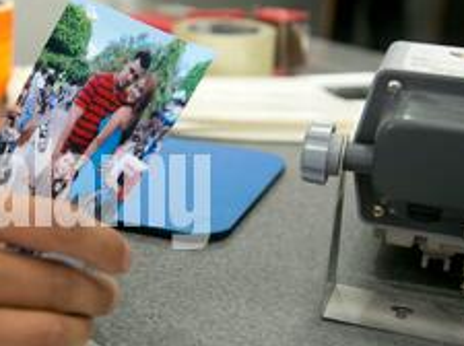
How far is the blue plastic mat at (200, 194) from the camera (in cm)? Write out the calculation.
Opposite edges: (116, 224), (284, 163)
Physical span ≈ 13.4 cm
Apparent span = √((284 - 116)² + (224 - 163)²) = 179 px
Focal length ≈ 1010 px
Distance = focal length · physical span / apparent span = 1010 · 13.4 / 179 = 75.6 cm
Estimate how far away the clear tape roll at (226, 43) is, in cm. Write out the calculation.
Opposite edges: (173, 31), (276, 33)
Physical span ≈ 10.8 cm
Apparent span = √((276 - 173)² + (33 - 31)²) = 103 px
Distance = focal length · physical span / apparent span = 1010 · 10.8 / 103 = 105.9 cm
